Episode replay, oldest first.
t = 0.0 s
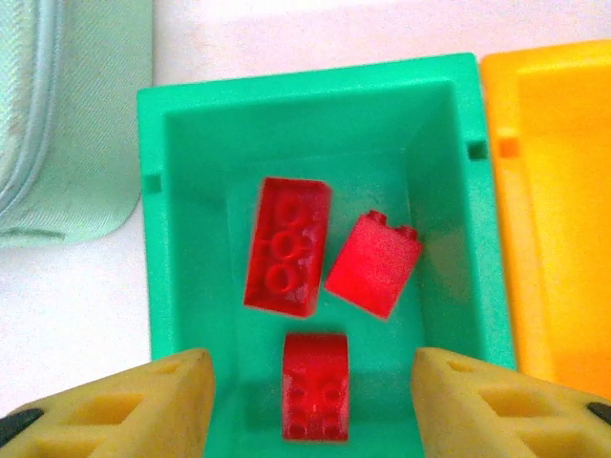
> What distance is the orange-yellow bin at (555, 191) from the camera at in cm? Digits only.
19.5
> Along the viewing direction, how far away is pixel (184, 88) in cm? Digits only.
13.1
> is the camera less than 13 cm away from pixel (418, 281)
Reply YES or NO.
NO
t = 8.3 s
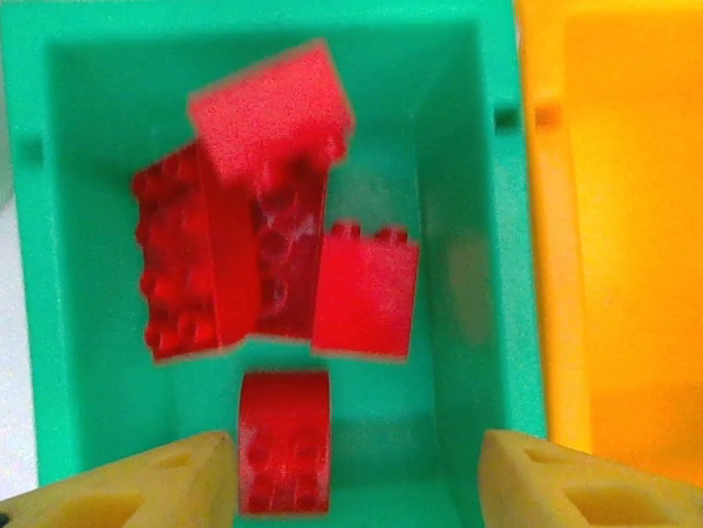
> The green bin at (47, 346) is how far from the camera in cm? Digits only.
11.6
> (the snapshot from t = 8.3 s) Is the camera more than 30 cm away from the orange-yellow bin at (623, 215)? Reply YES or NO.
NO
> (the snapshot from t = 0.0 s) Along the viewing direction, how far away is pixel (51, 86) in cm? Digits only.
13.3
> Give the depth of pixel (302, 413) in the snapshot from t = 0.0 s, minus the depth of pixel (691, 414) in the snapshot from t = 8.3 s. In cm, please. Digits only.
-3.0
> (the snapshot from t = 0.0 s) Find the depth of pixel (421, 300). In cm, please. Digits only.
19.4
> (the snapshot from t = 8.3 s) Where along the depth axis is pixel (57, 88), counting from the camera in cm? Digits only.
11.9
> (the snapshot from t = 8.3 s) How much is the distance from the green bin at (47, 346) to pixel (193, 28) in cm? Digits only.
8.0
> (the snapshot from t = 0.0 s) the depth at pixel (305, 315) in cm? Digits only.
17.4
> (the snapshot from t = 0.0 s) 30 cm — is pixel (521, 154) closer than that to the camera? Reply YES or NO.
YES
